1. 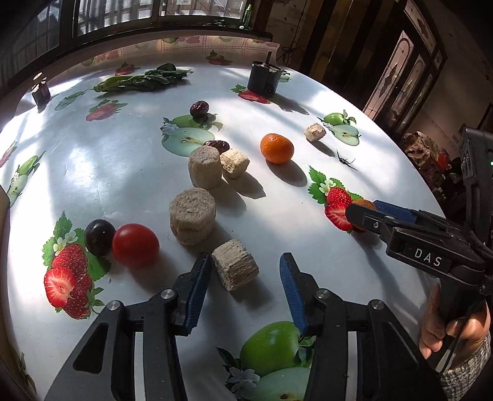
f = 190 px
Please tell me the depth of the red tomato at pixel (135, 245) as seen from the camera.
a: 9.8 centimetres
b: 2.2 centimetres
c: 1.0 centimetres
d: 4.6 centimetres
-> a
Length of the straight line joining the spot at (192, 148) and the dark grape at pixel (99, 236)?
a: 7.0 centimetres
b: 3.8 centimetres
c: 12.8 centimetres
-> c
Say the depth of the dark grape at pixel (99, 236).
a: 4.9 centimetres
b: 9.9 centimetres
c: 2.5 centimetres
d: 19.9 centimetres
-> b
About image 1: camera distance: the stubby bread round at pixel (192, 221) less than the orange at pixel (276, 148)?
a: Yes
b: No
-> a
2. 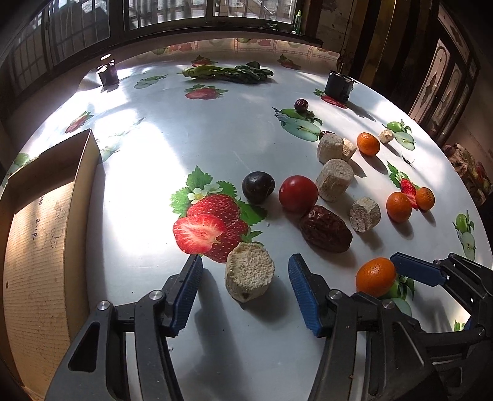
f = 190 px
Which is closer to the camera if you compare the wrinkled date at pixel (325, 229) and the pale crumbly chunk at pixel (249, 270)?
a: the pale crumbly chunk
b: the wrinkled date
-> a
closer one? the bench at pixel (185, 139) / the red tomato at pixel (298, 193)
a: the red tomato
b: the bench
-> a
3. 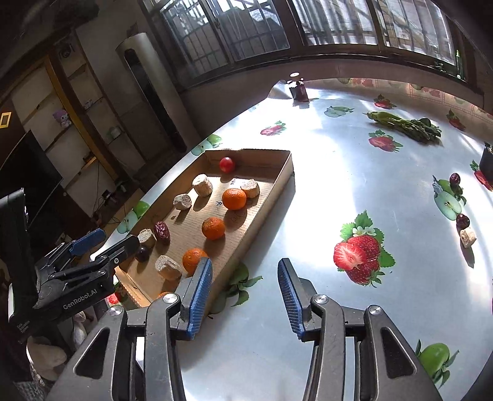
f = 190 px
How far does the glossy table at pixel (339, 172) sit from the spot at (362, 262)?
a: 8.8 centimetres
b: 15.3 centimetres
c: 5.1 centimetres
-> b
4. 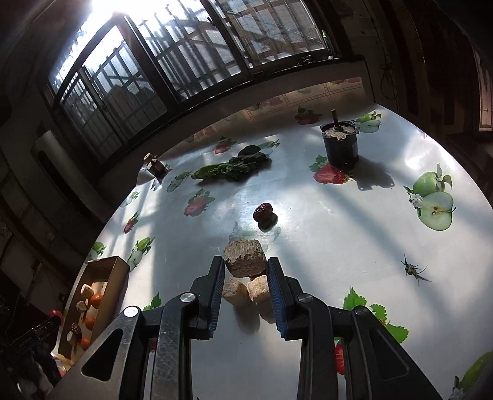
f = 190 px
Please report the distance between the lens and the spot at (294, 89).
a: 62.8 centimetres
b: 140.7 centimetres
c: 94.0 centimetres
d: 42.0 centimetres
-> c
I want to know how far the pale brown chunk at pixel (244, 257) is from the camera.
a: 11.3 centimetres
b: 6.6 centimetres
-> a
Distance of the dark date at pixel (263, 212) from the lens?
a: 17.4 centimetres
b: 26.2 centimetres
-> b
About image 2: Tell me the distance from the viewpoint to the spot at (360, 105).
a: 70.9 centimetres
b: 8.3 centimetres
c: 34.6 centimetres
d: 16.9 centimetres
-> c
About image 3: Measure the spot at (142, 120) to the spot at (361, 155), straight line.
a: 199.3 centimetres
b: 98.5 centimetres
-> a
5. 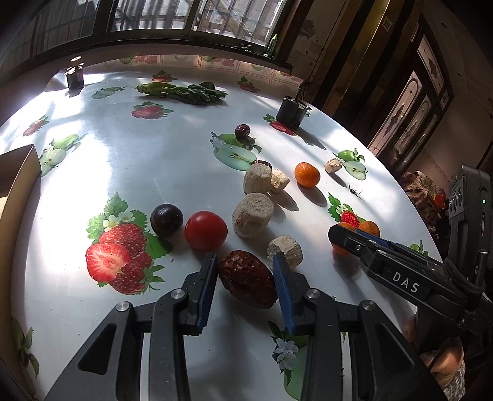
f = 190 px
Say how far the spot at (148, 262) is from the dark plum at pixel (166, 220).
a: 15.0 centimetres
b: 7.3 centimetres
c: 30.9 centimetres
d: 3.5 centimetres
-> d
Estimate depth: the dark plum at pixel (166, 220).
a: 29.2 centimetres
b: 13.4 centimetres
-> b
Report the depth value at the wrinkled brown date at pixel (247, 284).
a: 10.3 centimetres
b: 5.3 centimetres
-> a
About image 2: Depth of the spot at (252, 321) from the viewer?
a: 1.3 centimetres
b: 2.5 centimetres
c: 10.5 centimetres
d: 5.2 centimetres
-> c
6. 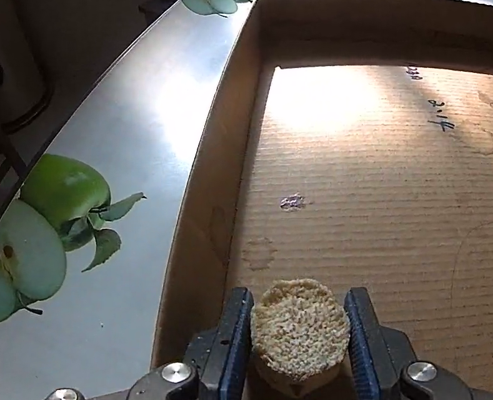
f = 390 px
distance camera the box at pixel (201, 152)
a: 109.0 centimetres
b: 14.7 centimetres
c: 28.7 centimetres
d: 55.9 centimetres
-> b
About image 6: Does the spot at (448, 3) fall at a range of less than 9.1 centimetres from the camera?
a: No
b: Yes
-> a
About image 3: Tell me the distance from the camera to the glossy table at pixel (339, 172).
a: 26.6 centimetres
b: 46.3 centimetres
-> a
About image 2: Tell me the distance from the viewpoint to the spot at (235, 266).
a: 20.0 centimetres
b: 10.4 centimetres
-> b
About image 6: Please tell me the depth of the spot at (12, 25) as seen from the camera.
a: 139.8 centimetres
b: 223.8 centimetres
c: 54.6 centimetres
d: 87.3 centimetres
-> a
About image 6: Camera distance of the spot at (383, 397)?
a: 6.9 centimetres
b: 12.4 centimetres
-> a
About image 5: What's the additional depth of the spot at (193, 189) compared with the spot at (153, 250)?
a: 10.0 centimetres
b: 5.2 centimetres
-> b
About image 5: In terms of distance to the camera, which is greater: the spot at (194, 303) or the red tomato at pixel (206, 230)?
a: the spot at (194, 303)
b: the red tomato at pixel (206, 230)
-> b
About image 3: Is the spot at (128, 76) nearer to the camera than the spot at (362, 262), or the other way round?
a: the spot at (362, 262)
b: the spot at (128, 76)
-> a
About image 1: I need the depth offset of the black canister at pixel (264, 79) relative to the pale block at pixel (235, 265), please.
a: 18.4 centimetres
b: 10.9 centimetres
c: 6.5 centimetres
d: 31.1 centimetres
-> a
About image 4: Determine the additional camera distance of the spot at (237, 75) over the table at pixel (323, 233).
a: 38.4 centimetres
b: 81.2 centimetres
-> b
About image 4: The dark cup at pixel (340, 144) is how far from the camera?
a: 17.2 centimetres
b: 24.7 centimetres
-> b
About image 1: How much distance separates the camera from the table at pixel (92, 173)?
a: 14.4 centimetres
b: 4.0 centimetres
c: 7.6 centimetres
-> a
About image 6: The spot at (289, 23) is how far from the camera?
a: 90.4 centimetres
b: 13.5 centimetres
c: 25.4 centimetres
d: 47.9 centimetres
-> c
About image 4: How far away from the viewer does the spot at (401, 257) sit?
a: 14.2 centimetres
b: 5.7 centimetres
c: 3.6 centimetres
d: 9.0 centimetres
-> a
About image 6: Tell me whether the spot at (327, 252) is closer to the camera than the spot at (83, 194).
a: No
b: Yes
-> b
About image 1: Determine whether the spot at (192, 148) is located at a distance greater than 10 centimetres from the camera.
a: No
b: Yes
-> b
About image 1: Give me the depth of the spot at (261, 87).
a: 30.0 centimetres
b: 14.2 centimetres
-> a
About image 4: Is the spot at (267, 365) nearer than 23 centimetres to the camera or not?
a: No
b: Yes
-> b
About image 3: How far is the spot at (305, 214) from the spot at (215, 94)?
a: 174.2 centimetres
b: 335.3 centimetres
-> a
